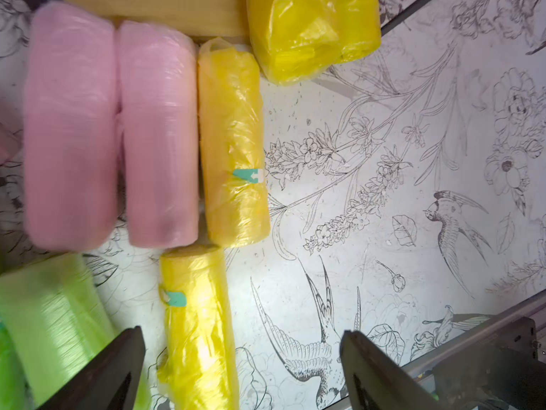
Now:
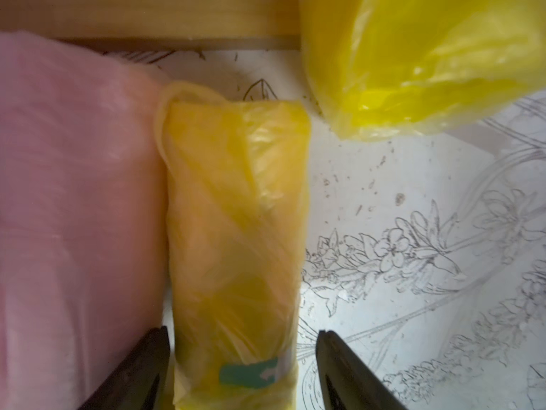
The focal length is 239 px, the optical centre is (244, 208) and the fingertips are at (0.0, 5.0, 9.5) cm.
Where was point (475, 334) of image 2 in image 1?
[361, 198]
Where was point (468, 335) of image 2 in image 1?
[357, 199]
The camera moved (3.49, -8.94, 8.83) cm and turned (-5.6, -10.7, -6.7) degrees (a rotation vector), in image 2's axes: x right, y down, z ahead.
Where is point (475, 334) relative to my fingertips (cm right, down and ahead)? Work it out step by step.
In image 1: (361, 198)
Lens distortion: small
Corrected for the turn = (361, 198) rotated by (5.6, 10.7, 6.7) degrees = (426, 190)
Shift in y = 190 - 334 = -144 px
Pixels from centre = 190 - 208 = -18 px
Depth = (focal length × move down - pixels from centre × move ahead) / shift = (239 × (-8.94) - (-18) × 8.83) / (-144) = (-2136.66 - (-158.94)) / (-144) = -1977.72 / (-144) = 13.7 cm
Right of the camera ≈ 13.3 cm
Down from the camera ≈ 6.8 cm
Offset = (right, down, depth) - fingertips = (13.3, 6.8, 13.7) - (0.0, 5.0, 9.5) = (13.3, 1.8, 4.2) cm
Is that point where the fingertips would close? no
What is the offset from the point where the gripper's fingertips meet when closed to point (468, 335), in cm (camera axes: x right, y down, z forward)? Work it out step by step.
In image 1: (357, 199)
Lens distortion: small
Corrected for the turn = (357, 199) rotated by (5.6, 10.7, 6.7) degrees = (420, 191)
Shift in y = 191 - 335 = -144 px
Pixels from centre = 191 - 208 = -17 px
Depth = (focal length × move down - pixels from centre × move ahead) / shift = (239 × (-8.94) - (-17) × 8.83) / (-144) = (-2136.66 - (-150.11)) / (-144) = -1986.55 / (-144) = 13.8 cm
Right of the camera ≈ 13.0 cm
Down from the camera ≈ 6.9 cm
Offset = (right, down, depth) - fingertips = (13.0, 6.9, 13.8) - (0.0, 5.0, 9.5) = (13.0, 1.9, 4.3) cm
Is that point where the fingertips would close? no
